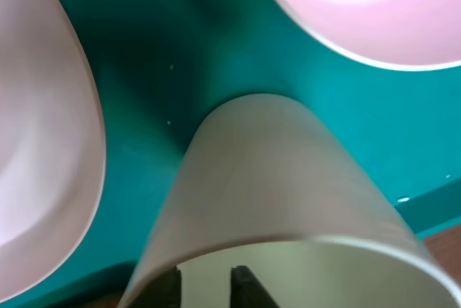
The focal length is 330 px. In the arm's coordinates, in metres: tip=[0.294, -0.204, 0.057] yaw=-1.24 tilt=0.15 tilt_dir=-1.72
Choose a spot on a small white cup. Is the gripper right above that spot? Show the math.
Small white cup: at (275, 171)
Where the gripper would land: (187, 170)
Offset right in the image ≈ 0.018 m
Offset up in the image ≈ 0.036 m
Image right, in the arm's axes = (cos(yaw), sin(yaw)) = (cos(-1.24), sin(-1.24)) = (0.325, -0.946)
Image up, in the arm's axes = (-sin(yaw), cos(yaw)) = (0.946, 0.325)
Move = offset right × image right + offset up × image up = 0.018 × (0.325, -0.946) + 0.036 × (0.946, 0.325) = (0.040, -0.005) m
Target = tip + move = (0.294, -0.204) + (0.040, -0.005) = (0.334, -0.209) m
Distance to move = √(0.040² + (-0.005)²) = 0.040 m
Lined up (within 0.02 m)? 0.040 ≥ 0.02, so no
